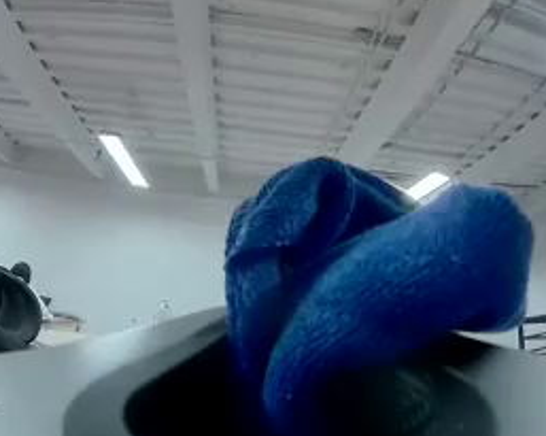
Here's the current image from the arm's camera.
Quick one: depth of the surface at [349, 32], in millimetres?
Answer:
1891 mm.
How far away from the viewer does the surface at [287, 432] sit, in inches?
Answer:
3.3 in.
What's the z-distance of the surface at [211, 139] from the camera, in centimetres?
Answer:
309.9 cm.
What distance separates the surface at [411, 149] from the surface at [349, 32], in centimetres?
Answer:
185.2 cm.
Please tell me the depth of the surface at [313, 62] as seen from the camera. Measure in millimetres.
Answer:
2200 mm.
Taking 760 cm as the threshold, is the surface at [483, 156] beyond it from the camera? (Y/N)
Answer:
N.
